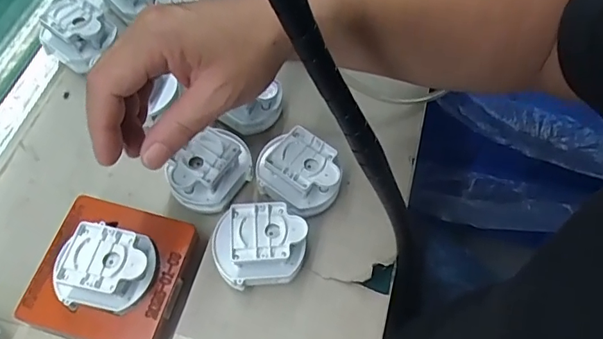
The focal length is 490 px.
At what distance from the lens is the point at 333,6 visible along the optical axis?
299mm

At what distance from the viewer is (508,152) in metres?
0.830

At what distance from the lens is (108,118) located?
27.6 centimetres

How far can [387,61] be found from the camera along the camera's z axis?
0.353 metres

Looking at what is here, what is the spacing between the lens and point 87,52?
0.455 m

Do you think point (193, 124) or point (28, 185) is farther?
point (28, 185)

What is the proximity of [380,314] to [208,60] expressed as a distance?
23.1 centimetres

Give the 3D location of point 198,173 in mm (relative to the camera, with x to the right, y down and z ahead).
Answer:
(-79, 3, 378)

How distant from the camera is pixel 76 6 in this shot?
1.484 feet

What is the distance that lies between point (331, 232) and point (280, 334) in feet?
0.296

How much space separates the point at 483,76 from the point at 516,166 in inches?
22.93

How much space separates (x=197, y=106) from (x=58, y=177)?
21.1cm

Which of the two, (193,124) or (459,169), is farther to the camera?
(459,169)

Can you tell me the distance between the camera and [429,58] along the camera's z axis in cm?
36.2

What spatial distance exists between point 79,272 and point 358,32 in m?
0.244

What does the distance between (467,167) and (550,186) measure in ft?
0.522

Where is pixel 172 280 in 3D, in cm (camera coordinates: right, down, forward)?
(-9.5, 8.1, 36.0)

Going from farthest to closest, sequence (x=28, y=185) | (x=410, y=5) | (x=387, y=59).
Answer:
(x=28, y=185) → (x=387, y=59) → (x=410, y=5)

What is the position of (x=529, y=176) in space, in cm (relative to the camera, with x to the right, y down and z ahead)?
(42.9, 1.3, 92.7)

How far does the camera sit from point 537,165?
34.97 inches

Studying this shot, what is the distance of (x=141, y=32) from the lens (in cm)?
26.1

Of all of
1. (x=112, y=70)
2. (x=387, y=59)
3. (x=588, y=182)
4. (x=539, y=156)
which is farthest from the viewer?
(x=588, y=182)
